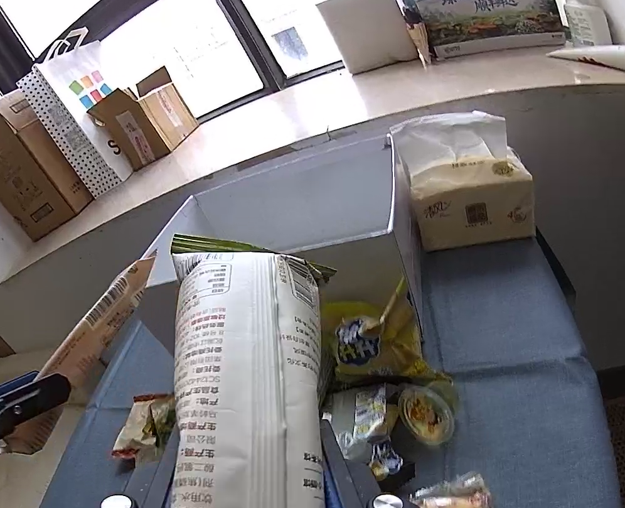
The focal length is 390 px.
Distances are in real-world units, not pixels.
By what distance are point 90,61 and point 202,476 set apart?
1.144 metres

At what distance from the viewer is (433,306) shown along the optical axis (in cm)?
36.2

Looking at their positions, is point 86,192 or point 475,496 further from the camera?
point 86,192

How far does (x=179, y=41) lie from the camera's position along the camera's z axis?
948 mm

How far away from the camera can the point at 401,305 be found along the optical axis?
0.275 m

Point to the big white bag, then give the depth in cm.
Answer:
(250, 464), 7.7 cm

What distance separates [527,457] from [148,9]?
123.7 cm

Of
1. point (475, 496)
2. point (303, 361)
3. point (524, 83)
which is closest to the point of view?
point (303, 361)

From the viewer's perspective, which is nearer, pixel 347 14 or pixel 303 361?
pixel 303 361

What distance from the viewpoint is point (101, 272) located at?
695 millimetres

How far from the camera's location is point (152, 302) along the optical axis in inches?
14.47

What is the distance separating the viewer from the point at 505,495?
7.79 inches

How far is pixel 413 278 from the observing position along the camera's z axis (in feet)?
1.067

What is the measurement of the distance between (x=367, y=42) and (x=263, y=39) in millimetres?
330

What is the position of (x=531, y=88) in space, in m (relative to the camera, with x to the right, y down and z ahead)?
(0.289, -0.227, 0.412)

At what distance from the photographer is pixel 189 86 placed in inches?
40.61

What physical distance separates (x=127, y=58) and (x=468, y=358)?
1.172 meters

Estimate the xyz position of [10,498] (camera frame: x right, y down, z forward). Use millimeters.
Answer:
(-794, 618, 630)
